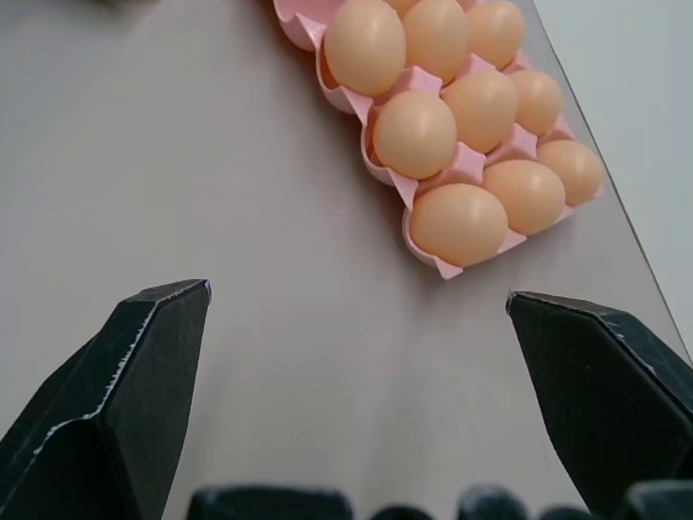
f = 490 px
What's the distance from my viewpoint to the point at column 390, row 1 in cm?
Answer: 25.6 centimetres.
Pick the nearer of the point at column 564, row 321 and the point at column 527, row 220.
Answer: The point at column 564, row 321.
how far away is the point at column 551, row 366 from the camera in this shot
Measure in cm.
Answer: 8.7 centimetres.
Is it the point at column 579, row 307 or the point at column 468, row 107 that's farther from the camera?
Answer: The point at column 468, row 107.
Camera-to-point at column 506, row 236 range in cm?
Answer: 24.5 centimetres.
How much distance lies between the point at column 468, row 107 and the point at column 390, row 1, point to point in cm?
Answer: 7.3 centimetres.
